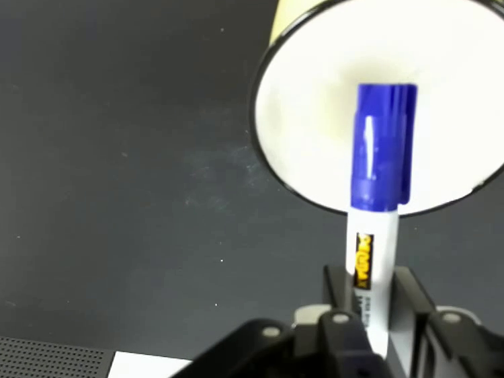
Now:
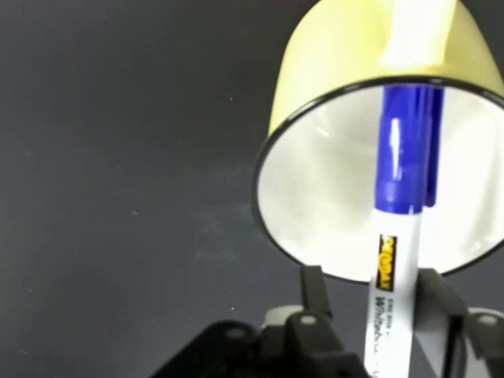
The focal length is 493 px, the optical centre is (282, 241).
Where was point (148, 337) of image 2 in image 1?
[138, 290]
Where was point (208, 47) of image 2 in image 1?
out of view
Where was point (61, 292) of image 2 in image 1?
[50, 240]
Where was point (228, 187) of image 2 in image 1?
[219, 128]
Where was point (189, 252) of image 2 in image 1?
[179, 199]
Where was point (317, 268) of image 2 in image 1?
moved
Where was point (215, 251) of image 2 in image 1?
[205, 198]
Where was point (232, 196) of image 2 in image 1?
[223, 139]
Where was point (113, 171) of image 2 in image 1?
[102, 109]
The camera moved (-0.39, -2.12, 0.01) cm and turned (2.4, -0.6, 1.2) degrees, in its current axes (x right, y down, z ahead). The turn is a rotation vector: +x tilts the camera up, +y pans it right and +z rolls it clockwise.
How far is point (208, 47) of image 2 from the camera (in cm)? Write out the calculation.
Same point in image 1: out of view, so can't triangulate
Estimated depth ~ 22.6 cm
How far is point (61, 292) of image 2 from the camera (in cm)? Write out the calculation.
Same point in image 1: (50, 240)
Lens distortion: small
With the camera's turn undone = (50, 240) rotated by (-2.4, 0.6, -1.2) degrees = (56, 265)
Shift in y = 265 - 292 = -27 px
Pixels from centre = 265 - 241 = 24 px
Depth = (focal length * move down - pixels from centre * move ahead) / shift = (493 * (-2.12) - 24 * 0.01) / (-27) = (-1045.16 - 0.24) / (-27) = -1045.4 / (-27) = 38.7 cm
